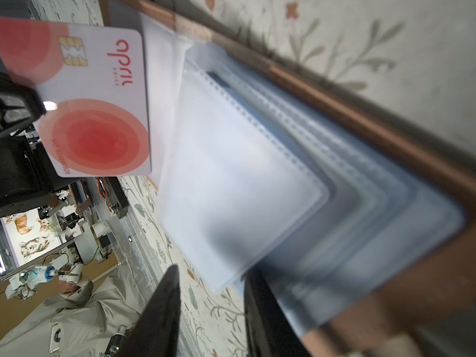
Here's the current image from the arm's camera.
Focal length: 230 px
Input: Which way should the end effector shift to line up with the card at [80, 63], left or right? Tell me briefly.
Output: Relative to the end effector, the card at [80, 63] falls on the left.
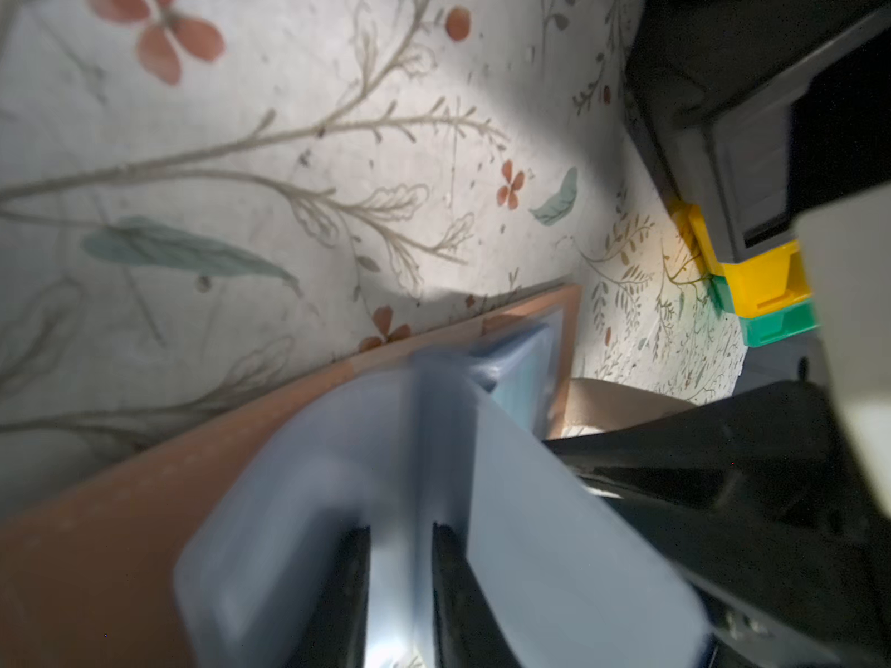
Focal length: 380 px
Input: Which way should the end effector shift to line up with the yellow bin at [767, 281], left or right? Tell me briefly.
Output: Relative to the end effector, the yellow bin at [767, 281] falls on the right.
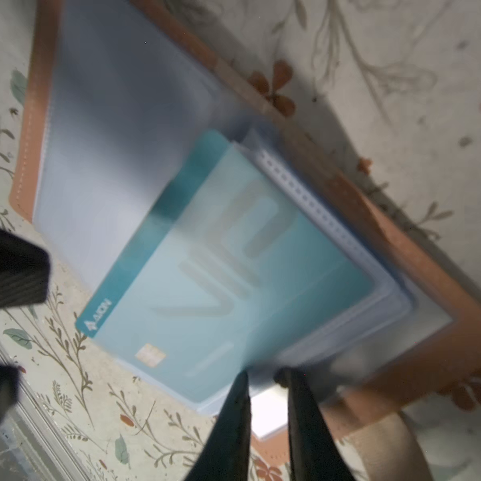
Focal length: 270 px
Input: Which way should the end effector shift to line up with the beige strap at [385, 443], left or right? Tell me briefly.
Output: Relative to the end effector, the beige strap at [385, 443] falls on the right.
